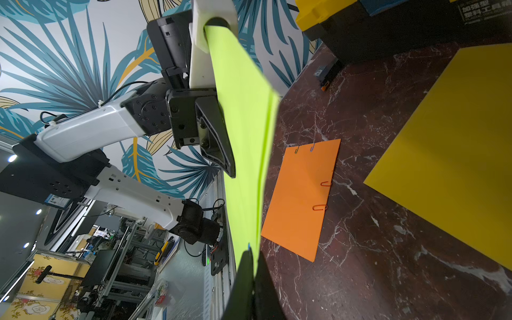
| real distance the yellow document at 457,171 to the orange document at 300,199 | 21.6 centimetres |
